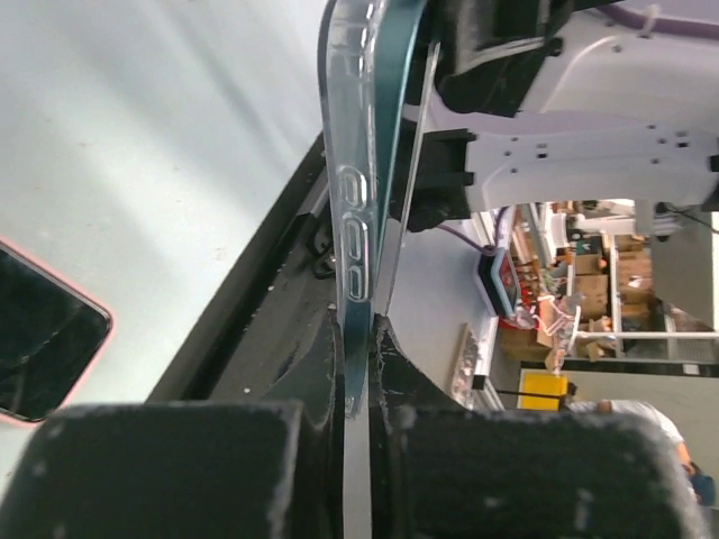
What is the distance between the camera and point (x=94, y=441) in millimetres? -> 32 mm
Please tell me the depth of point (x=563, y=267) as seen from the camera. [millimetres] -> 4176 mm
What's the camera's distance to point (x=9, y=213) in millimetres? -> 233 mm
Report the depth value at point (x=480, y=489). [millimetres] -> 30 mm
